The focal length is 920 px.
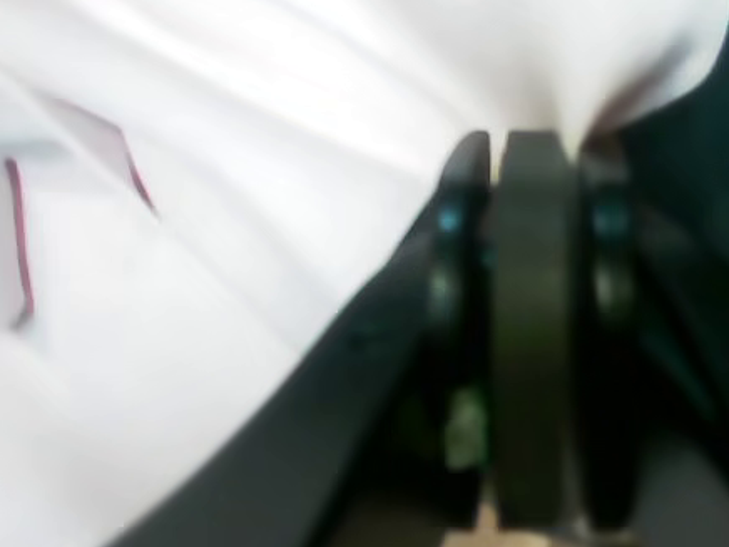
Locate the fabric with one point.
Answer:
(151,7)

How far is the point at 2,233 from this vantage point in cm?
19.3

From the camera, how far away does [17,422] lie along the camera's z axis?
18.8 cm

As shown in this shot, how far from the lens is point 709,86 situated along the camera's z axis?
0.15 m

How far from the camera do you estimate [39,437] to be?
18.6 centimetres
